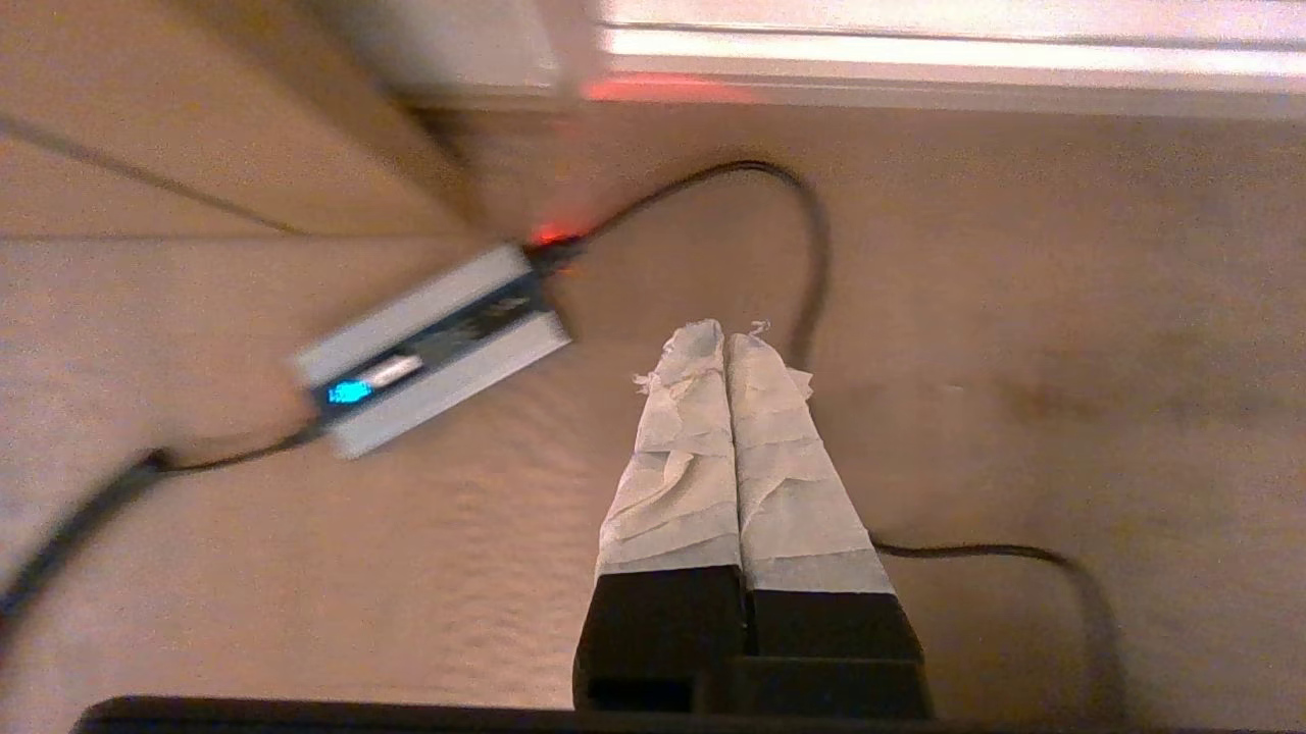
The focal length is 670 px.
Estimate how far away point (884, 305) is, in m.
0.60
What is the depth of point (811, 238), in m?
0.60
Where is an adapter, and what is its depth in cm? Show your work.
Pixel: (469, 329)
Opposite edges: (318, 410), (542, 289)
Size in the image = sqrt((542 - 318)^2 + (410 - 289)^2) = 255 px
True size ≈ 21.0 cm
Distance from the camera = focal length * true size / size in the image = 670 * 21.0 / 255 = 55.2 cm
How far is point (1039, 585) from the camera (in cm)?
61.1
